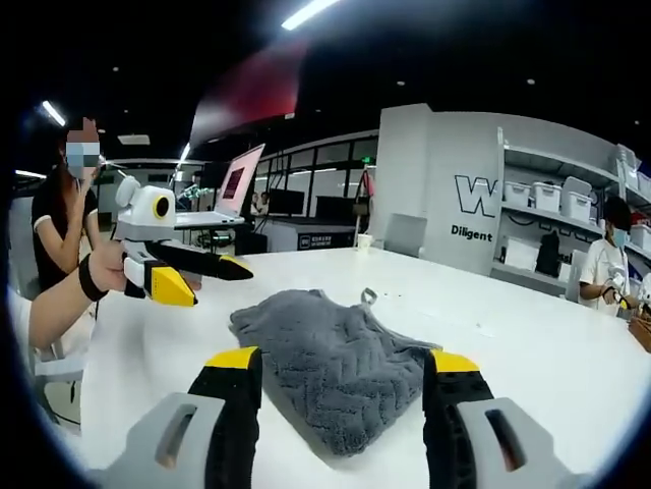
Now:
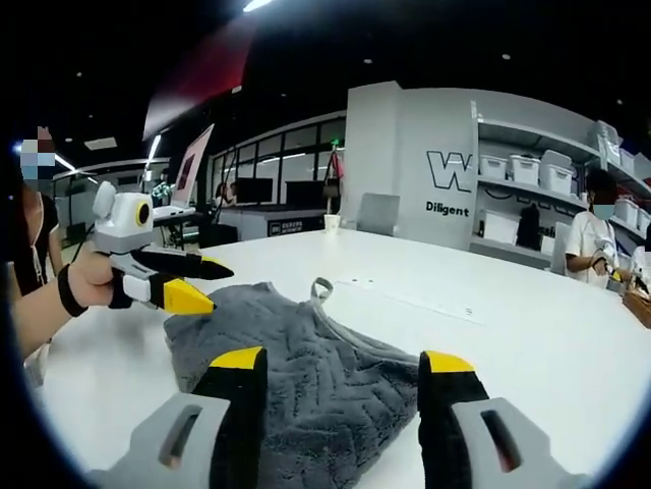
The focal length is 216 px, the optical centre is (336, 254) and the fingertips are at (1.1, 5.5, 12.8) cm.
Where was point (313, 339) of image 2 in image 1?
[365, 330]
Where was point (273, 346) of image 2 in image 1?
[333, 335]
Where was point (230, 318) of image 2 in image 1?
[296, 315]
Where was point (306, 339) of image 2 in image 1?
[361, 329]
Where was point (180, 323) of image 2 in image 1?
[252, 316]
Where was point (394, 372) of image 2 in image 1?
[420, 354]
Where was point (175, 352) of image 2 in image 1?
[243, 339]
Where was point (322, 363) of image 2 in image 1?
[372, 345]
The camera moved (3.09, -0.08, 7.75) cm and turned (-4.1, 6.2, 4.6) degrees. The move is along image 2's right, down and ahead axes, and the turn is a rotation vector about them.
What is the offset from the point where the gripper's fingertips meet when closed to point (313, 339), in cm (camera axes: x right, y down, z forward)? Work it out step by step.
Match in image 1: (365, 330)
Lens distortion: too large to triangulate
Depth by eye ≈ 16.2 cm
Right of the camera ≈ -1.8 cm
Down from the camera ≈ 6.8 cm
From the fingertips = (right, down, depth) - fingertips = (-1.8, 6.8, 16.2) - (1.1, 5.5, 12.8) = (-2.9, 1.3, 3.4) cm
Would the fingertips close on that exact spot? no
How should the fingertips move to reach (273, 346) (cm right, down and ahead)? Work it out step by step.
Match in image 1: (333, 335)
Lens distortion: too large to triangulate
Depth by eye ≈ 15.4 cm
Right of the camera ≈ -5.0 cm
Down from the camera ≈ 7.3 cm
From the fingertips = (right, down, depth) - fingertips = (-5.0, 7.3, 15.4) - (1.1, 5.5, 12.8) = (-6.1, 1.8, 2.6) cm
Would the fingertips close on that exact spot? no
